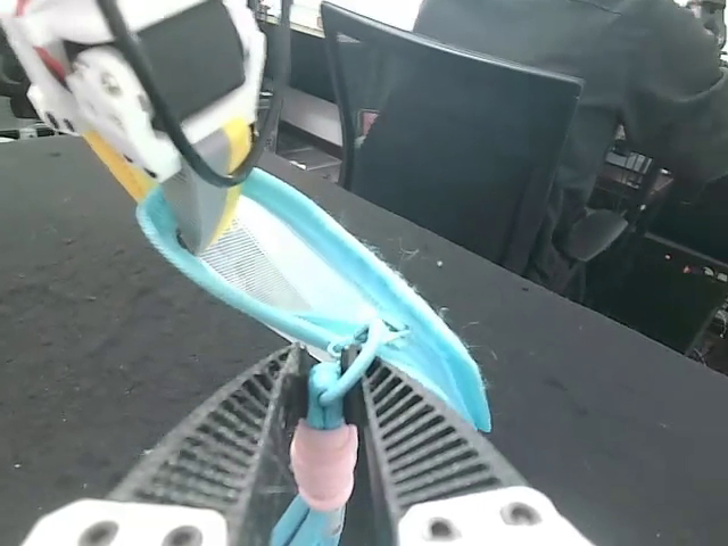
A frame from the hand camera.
Q: In terms of depth, which comes first from the camera: the chair at 455,149 or the point at 99,330?
A: It's the point at 99,330.
Q: How much distance separates the camera from the point at 284,400?
A: That's 0.11 m.
Q: As seen in the photo, which lies farther from the camera: the point at 412,54 or the point at 91,99?
A: It would be the point at 412,54.
Q: Tell me whether the point at 26,512 is closer to the camera than the point at 223,88.
A: no
Q: is the point at 325,396 closer than 0.3 m to the camera
A: yes
